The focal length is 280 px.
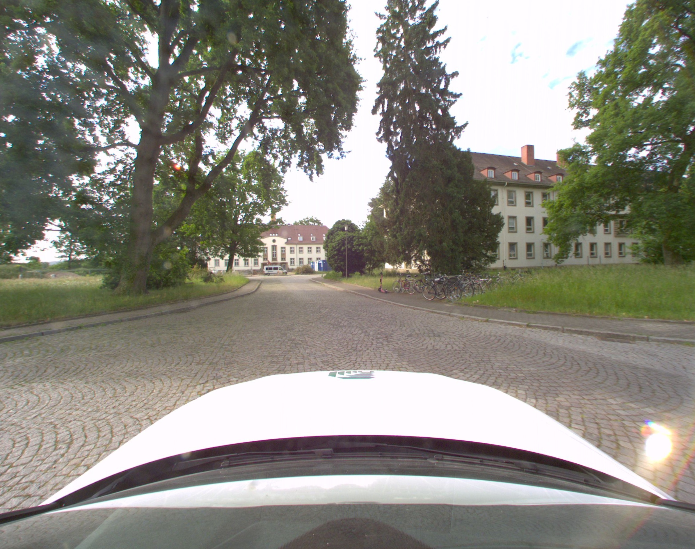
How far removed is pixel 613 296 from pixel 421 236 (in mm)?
12401

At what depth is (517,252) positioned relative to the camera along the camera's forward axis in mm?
37361

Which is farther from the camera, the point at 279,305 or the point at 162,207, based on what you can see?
the point at 162,207

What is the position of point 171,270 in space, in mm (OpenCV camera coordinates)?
(-13382, -313, 21417)

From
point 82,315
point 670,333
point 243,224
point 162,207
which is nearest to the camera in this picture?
point 670,333

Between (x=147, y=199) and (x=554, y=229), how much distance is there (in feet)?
110

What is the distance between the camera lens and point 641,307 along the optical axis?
309 inches

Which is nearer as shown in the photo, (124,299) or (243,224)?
(124,299)

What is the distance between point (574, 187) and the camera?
24018mm

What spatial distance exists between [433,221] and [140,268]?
715 inches

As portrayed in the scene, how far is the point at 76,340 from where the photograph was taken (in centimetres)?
677

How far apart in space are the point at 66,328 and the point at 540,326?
13206 mm

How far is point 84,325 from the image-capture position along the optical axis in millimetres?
8678

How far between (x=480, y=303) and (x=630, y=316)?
395 centimetres

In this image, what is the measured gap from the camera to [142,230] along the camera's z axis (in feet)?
46.8

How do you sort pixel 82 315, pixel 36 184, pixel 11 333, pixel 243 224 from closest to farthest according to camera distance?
pixel 11 333 → pixel 36 184 → pixel 82 315 → pixel 243 224

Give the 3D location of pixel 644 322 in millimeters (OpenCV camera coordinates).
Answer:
(7300, 1168, 6986)

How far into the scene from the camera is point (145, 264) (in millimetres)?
14816

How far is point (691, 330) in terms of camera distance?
6.19 metres

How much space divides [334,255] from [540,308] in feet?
74.6

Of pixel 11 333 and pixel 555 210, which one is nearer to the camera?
pixel 11 333

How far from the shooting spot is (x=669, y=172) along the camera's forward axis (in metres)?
19.4

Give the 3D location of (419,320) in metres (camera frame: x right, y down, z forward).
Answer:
(1.98, 1.25, 7.85)
